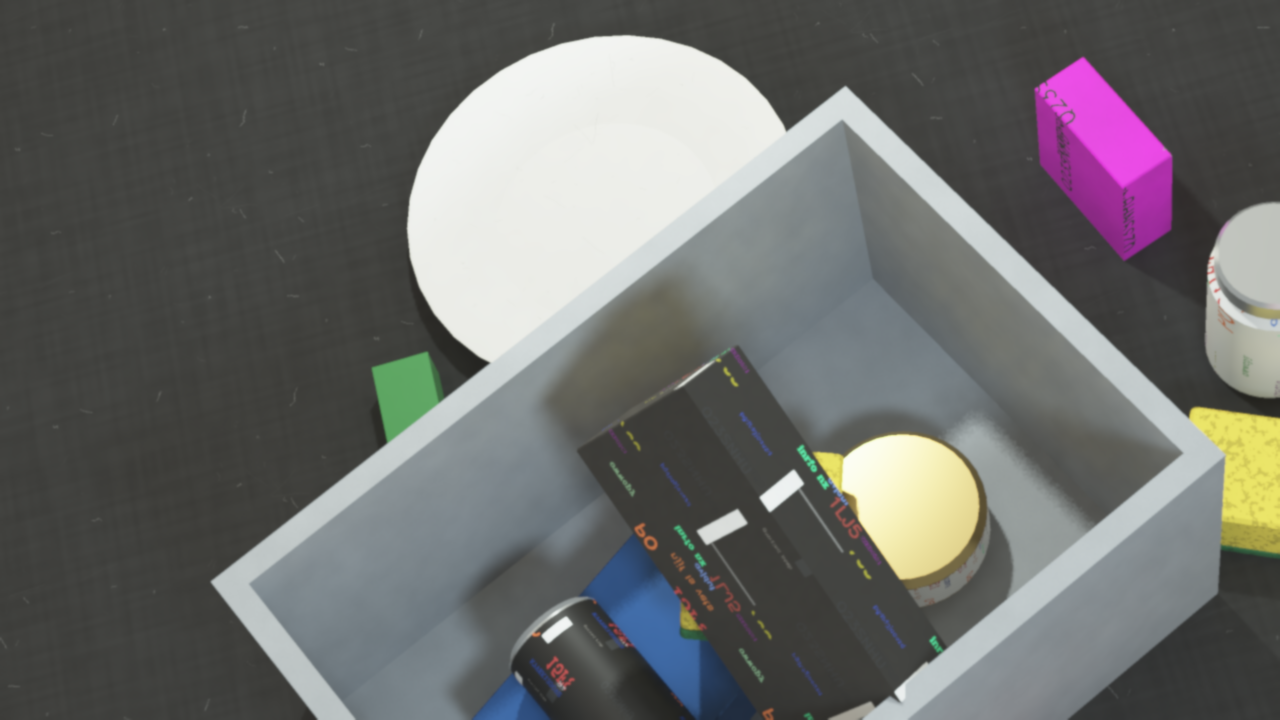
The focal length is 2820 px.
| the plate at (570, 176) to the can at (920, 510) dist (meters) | 0.29 |
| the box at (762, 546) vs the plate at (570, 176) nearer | box |
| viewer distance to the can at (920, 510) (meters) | 1.39 |
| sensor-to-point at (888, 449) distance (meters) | 1.41 |
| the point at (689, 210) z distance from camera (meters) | 1.33 |
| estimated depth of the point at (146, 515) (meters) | 1.50 |
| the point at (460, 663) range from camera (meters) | 1.43 |
